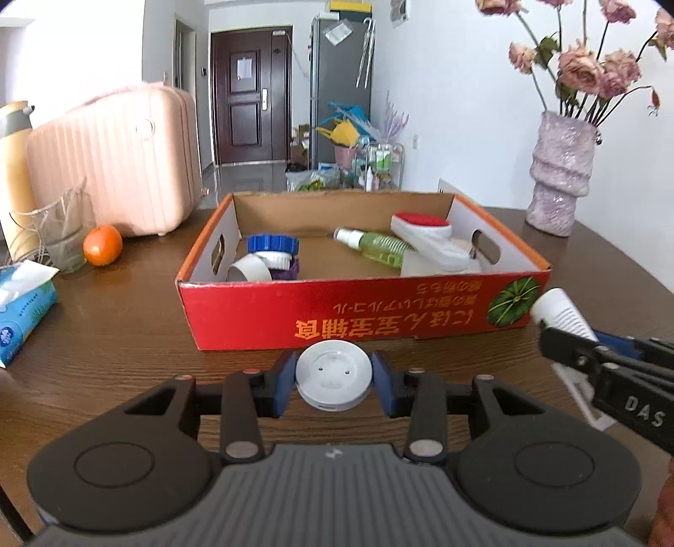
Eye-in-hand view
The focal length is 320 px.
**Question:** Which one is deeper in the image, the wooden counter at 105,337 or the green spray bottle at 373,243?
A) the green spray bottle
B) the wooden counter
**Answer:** A) the green spray bottle

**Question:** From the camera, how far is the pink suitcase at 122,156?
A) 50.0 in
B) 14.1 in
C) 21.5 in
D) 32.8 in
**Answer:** B) 14.1 in

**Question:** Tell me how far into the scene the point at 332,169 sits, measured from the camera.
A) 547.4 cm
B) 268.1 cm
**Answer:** B) 268.1 cm

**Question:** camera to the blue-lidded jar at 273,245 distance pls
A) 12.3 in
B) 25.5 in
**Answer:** A) 12.3 in

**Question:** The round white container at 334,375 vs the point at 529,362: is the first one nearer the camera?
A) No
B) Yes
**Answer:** B) Yes

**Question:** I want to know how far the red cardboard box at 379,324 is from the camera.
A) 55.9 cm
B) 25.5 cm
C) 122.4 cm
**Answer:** B) 25.5 cm

